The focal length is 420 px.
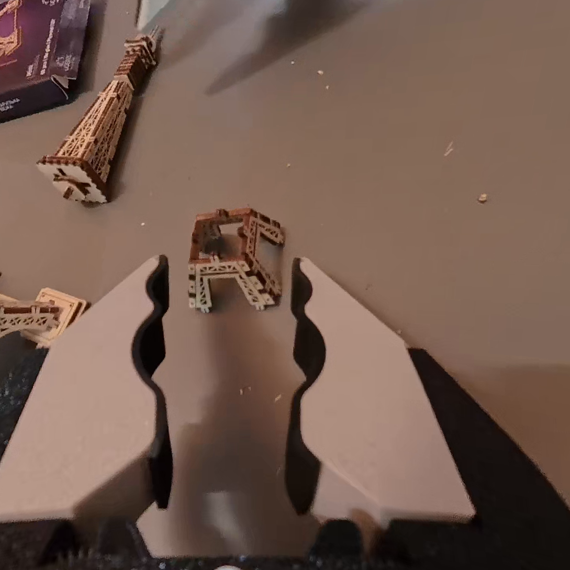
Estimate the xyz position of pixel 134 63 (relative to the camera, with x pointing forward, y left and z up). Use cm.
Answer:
(22.8, 8.3, 12.1)

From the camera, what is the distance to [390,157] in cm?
19.2

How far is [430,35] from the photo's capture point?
0.219 metres

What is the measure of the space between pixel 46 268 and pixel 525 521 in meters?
0.205

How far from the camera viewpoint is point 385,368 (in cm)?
9.2

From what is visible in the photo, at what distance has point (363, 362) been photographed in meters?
0.093

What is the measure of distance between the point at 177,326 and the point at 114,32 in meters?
0.210

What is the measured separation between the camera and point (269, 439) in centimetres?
14.9

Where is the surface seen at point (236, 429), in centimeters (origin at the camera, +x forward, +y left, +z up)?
(15.2, 1.9, -5.4)

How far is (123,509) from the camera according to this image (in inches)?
2.50

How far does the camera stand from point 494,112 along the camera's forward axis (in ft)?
0.636

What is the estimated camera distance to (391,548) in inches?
2.52

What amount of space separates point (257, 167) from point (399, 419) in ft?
0.490

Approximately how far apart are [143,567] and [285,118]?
0.201 m

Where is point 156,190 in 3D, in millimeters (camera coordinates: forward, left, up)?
(205, 65, 47)

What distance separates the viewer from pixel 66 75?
0.231 meters
